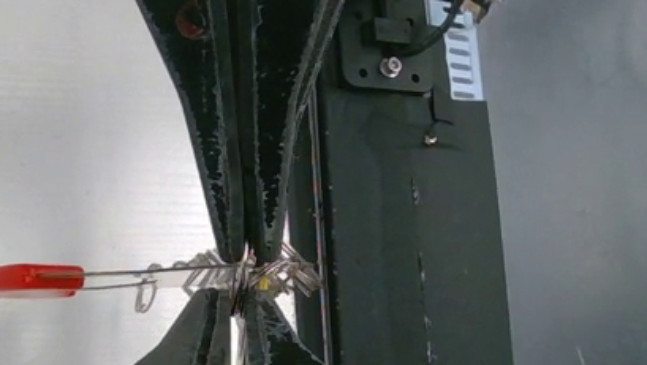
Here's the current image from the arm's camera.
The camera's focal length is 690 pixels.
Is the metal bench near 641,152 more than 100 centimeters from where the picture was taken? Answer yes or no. No.
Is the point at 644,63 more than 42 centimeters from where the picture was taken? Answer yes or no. Yes.
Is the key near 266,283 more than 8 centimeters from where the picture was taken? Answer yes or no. Yes.
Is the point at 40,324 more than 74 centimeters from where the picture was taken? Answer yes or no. No.
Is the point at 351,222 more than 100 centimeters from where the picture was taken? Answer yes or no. No.
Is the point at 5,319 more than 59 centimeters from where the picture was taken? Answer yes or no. No.
